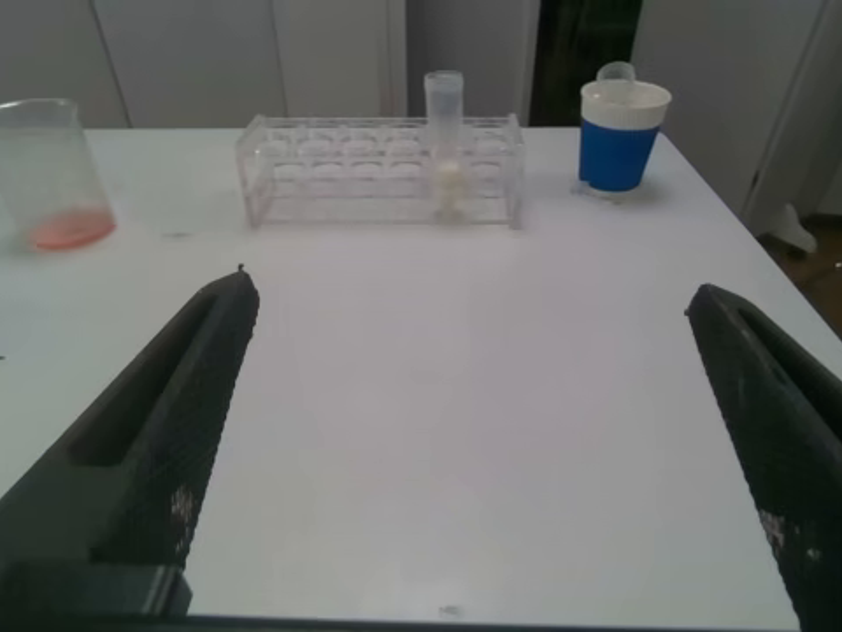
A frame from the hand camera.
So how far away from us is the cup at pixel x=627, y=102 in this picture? 50.7 cm
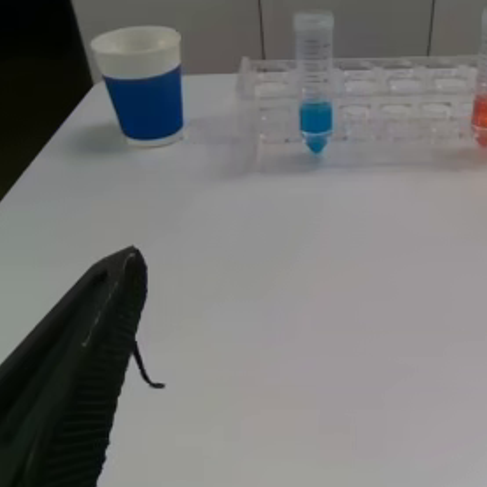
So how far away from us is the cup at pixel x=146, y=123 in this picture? 52.0 cm
